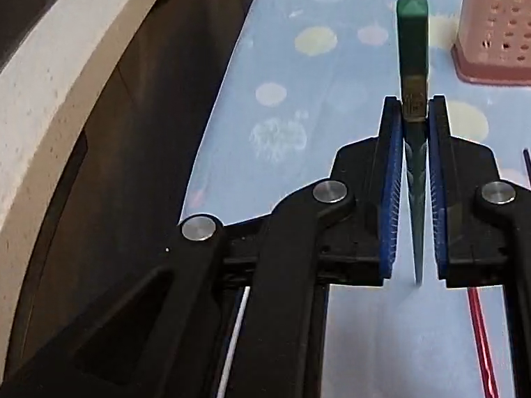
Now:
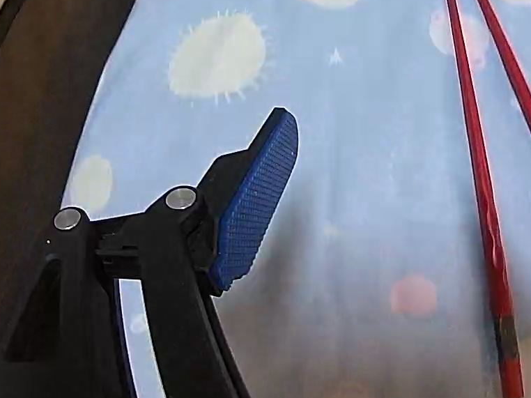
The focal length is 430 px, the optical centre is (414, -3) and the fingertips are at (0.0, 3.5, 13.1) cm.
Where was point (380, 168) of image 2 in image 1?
[410, 352]
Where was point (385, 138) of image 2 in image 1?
[412, 330]
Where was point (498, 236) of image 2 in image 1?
out of view
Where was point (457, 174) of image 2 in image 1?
[467, 355]
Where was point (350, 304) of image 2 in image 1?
out of view
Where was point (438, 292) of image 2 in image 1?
out of view
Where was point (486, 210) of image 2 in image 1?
[487, 379]
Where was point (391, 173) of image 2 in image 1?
[418, 356]
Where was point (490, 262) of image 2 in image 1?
out of view
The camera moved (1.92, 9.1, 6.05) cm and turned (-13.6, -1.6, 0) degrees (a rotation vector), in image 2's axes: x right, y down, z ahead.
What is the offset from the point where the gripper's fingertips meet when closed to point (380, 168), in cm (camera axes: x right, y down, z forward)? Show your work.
Same point in image 1: (410, 352)
Lens distortion: large, but it has little effect on this depth
Corrected for the turn = (410, 352) rotated by (13.6, 1.6, 0) degrees = (422, 206)
Shift in x = 422 − 380 = 42 px
Pixels from centre = 422 − 414 = 8 px
Depth = (focal length × move right − pixels from centre × move ahead) ÷ shift = (430 × 1.92 − 8 × 6.05) ÷ 42 = (825.6 − 48.4) ÷ 42 = 777.2 ÷ 42 = 18.5 cm
Right of the camera ≈ -1.5 cm
Down from the camera ≈ 7.8 cm
From the fingertips = (right, down, depth) − fingertips = (-1.5, 7.8, 18.5) − (0.0, 3.5, 13.1) = (-1.5, 4.3, 5.4) cm
Between the fingers? no
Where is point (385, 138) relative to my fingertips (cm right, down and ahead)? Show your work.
Same point in image 1: (412, 330)
Lens distortion: too large to triangulate
Depth ≈ 19.6 cm
Right of the camera ≈ -1.4 cm
Down from the camera ≈ 6.7 cm
From the fingertips = (right, down, depth) − fingertips = (-1.4, 6.7, 19.6) − (0.0, 3.5, 13.1) = (-1.4, 3.2, 6.5) cm
Between the fingers? no
